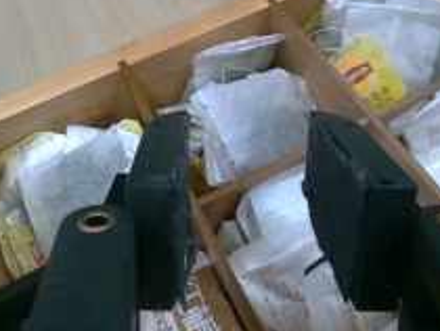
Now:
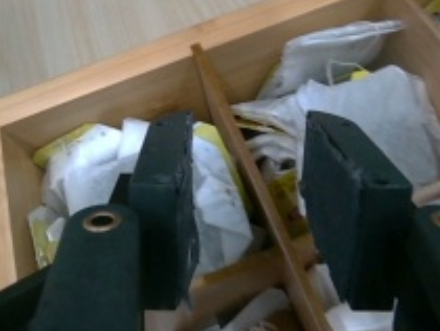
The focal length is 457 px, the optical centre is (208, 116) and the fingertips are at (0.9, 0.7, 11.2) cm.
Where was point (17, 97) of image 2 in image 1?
out of view
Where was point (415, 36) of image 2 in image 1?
[295, 45]
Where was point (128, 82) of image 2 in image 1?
[69, 94]
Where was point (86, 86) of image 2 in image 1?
[35, 99]
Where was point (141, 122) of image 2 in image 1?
[84, 127]
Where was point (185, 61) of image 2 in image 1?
[114, 75]
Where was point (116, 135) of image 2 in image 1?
[61, 139]
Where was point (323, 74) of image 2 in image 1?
[219, 76]
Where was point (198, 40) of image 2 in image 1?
[123, 58]
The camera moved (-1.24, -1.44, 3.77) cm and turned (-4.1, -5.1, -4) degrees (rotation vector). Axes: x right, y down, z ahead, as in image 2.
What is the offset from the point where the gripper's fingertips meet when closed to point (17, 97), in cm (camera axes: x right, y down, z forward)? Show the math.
Match in image 1: out of view, so can't triangulate
Depth by eye ≈ 15.0 cm
Right of the camera = (x - centre x) · depth / focal length = (17 - 208) · 15.0 / 457 = -6.3 cm
Down from the camera = (y - centre y) · depth / focal length = (97 - 116) · 15.0 / 457 = -0.6 cm
From the fingertips = (right, down, depth) - fingertips = (-6.3, -0.6, 15.0) - (0.9, 0.7, 11.2) = (-7.2, -1.3, 3.8) cm
Between the fingers? no
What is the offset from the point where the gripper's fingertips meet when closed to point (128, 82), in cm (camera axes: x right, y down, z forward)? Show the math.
Match in image 1: (69, 94)
Lens distortion: small
With the camera's turn undone = (69, 94) rotated by (4.1, 5.1, 4) degrees = (115, 54)
Parallax in y = 54 - 82 = -28 px
Pixels from centre = 54 - 116 = -62 px
Depth = (focal length · move down - pixels from centre · move ahead) / parallax = (457 · (-1.44) - (-62) · 3.77) / (-28) = (-658.08 - (-233.74)) / (-28) = -424.34 / (-28) = 15.2 cm
Right of the camera = (x - centre x) · depth / focal length = (128 - 208) · 15.2 / 457 = -2.7 cm
Down from the camera = (y - centre y) · depth / focal length = (82 - 116) · 15.2 / 457 = -1.1 cm
From the fingertips = (right, down, depth) - fingertips = (-2.7, -1.1, 15.2) - (0.9, 0.7, 11.2) = (-3.6, -1.8, 4.0) cm
Between the fingers? no
